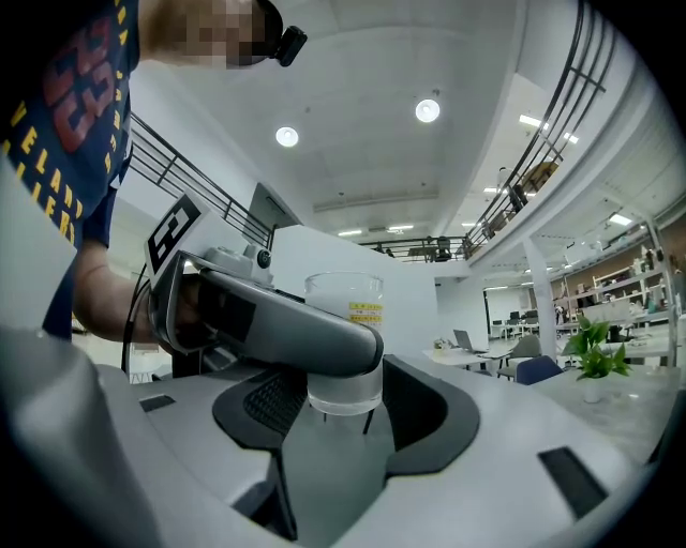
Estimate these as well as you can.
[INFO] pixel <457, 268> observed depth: 14 ft
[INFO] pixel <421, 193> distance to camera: 19 ft
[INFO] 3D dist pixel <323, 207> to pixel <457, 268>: 19 ft
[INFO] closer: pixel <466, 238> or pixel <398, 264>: pixel <398, 264>
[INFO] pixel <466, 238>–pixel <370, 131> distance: 15 ft
